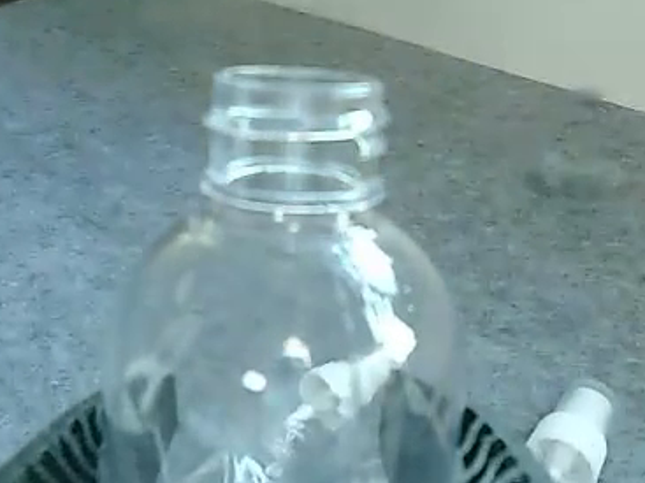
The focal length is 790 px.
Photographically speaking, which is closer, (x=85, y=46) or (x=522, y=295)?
(x=522, y=295)

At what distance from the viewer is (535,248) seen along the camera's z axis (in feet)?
1.188

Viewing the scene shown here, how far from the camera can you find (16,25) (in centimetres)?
60.3

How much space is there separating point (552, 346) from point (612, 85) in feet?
0.763

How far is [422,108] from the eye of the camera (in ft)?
1.575

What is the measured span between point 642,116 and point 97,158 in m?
0.311

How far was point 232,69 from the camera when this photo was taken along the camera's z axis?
529mm

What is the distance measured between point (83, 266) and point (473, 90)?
0.271 m

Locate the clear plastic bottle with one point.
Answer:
(290,273)

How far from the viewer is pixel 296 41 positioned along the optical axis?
22.34 inches

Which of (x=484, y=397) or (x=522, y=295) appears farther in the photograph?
(x=522, y=295)

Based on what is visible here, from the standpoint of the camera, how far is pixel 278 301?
101 millimetres

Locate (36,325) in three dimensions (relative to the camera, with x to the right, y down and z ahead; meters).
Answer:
(-0.116, 0.034, 0.315)

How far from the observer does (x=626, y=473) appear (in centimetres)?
26.1

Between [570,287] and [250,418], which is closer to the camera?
[250,418]

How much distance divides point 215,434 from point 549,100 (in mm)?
428

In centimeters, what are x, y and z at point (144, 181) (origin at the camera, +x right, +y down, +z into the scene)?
(-9.3, -3.1, 40.8)

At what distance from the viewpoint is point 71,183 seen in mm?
408
